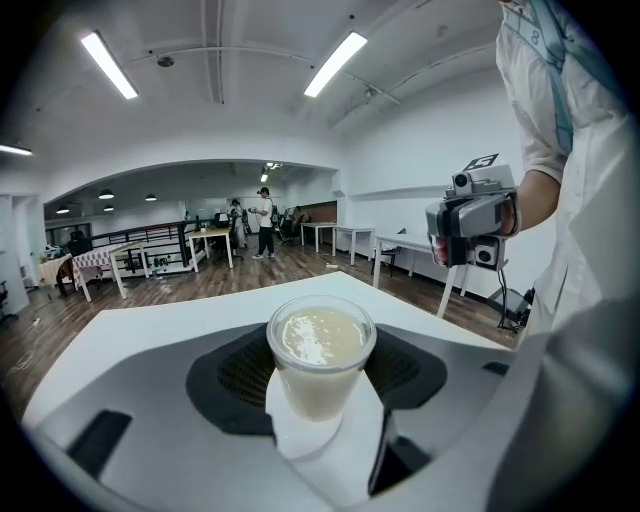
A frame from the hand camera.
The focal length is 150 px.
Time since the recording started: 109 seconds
Operator: Estimate how far from the lens pixel <374, 160> is. Use m. Just the number.
Robot: 2.48
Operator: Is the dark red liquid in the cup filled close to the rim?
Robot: The liquid in the cup is a pale cream colour, not dark red.
Operator: Looking at this photo, is pixel <413, 223> or the cup at <320, 353> farther from where the picture was taken?
Robot: pixel <413, 223>
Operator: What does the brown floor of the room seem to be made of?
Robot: Wood planks
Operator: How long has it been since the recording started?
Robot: 109 seconds
Operator: Please give distance of pixel <261, 135> from pixel <373, 254>. Use m. Just the number.
Robot: 3.25
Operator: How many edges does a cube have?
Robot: Twelve
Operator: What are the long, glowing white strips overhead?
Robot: Ceiling lights
Operator: In the actual world, the cup at <320, 353> is how far from pixel <206, 160> in m? Just the number.
Robot: 3.35
